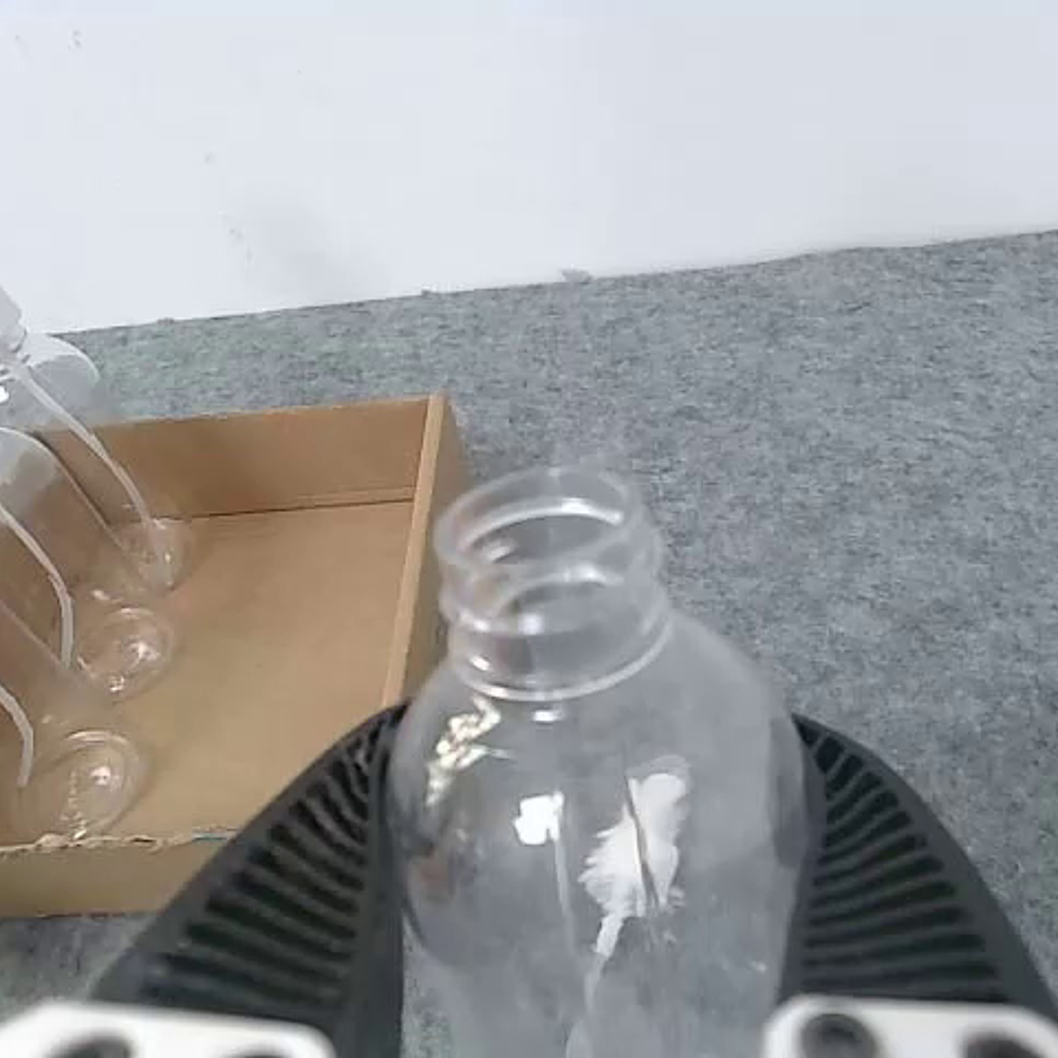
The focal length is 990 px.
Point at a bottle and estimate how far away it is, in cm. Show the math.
Position in the image: (596, 772)
Edge pixels: (391, 763), (801, 763)
Span in pixels = 801 - 391 = 410 px
Actual span ~ 4.5 cm
Depth = focal length * actual span / span in pixels = 990 * 4.5 / 410 = 10.9 cm
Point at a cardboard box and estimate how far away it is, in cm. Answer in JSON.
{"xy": [303, 611], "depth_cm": 34.7}
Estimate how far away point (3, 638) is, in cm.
32.2
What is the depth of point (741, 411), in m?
0.40
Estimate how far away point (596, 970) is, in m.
0.10
